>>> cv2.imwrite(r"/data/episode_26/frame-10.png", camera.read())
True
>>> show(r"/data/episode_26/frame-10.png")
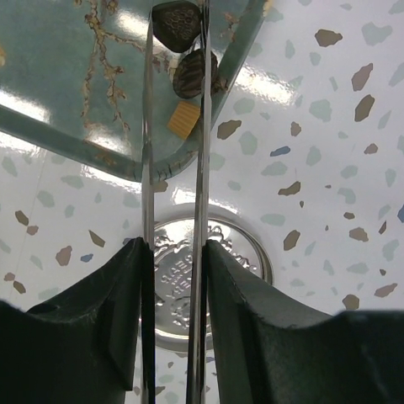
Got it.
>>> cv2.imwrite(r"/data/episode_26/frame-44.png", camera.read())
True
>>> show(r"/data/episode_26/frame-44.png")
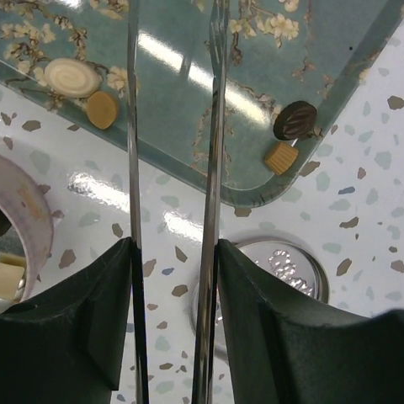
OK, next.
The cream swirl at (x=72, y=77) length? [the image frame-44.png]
37 millimetres.
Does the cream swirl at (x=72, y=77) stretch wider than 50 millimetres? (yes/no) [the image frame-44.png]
No.
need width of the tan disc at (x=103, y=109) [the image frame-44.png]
24 millimetres.
